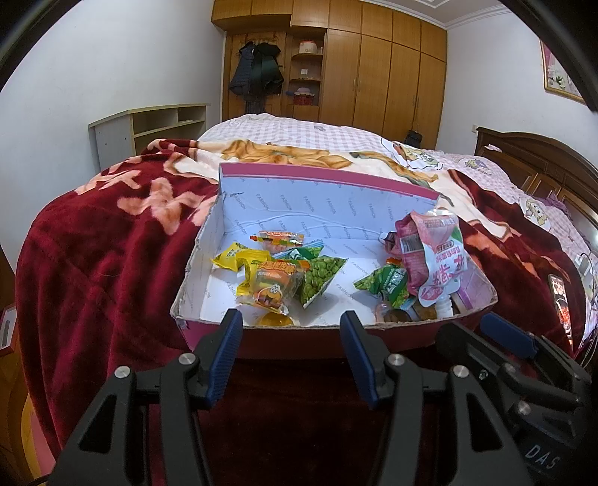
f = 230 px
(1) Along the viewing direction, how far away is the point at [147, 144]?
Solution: 1189 millimetres
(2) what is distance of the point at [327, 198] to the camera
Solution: 255 millimetres
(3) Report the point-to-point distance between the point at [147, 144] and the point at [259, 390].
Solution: 1637 millimetres
